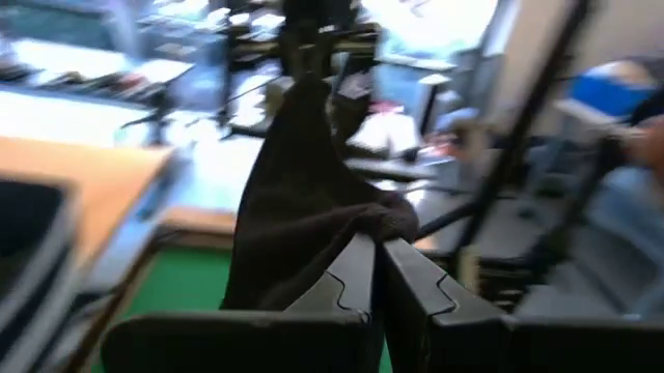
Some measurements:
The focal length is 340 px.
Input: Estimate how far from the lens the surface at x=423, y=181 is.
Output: roughly 118.3 cm
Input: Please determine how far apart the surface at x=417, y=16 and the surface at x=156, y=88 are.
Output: roughly 243.6 cm
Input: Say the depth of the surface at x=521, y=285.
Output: roughly 88.7 cm
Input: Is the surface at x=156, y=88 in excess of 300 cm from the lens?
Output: no
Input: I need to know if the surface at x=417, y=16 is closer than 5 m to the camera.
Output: yes
